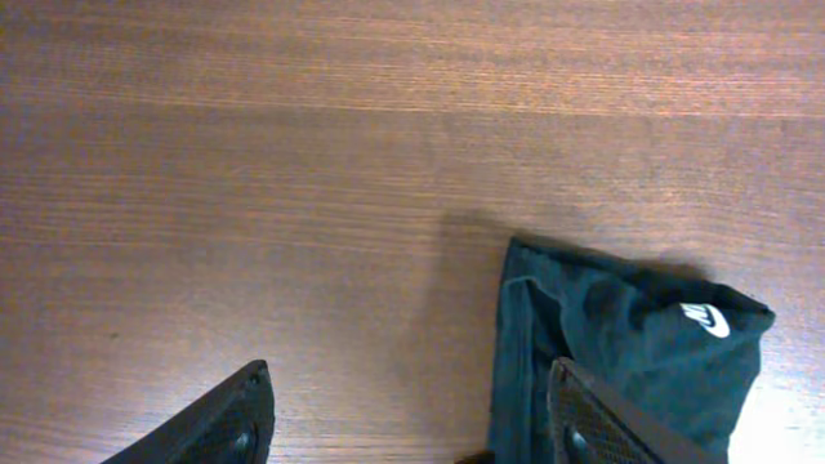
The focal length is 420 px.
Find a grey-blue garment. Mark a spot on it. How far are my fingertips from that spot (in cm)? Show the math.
Where the fingertips would meet: at (409, 381), depth ≈ 9.5 cm
Grey-blue garment: at (660, 330), depth ≈ 26.7 cm
Ahead = object depth − fingertip depth = 26.7 − 9.5 = 17.2 cm
Right of the fingertips ≈ 16.0 cm
Down from the fingertips ≈ 2.9 cm
Distance = √(ahead² + right² + down²) = √(17.2² + 16.0² + 2.9²) = 23.7 cm
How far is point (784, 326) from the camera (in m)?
0.300
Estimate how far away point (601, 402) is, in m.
0.071
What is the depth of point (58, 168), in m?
0.313
